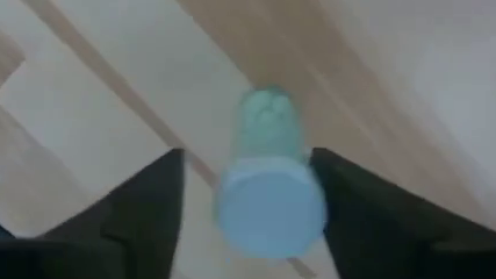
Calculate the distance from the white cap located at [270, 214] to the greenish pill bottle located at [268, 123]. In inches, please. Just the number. 1.3
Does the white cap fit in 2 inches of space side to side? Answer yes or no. yes
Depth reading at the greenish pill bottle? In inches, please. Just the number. 4.6
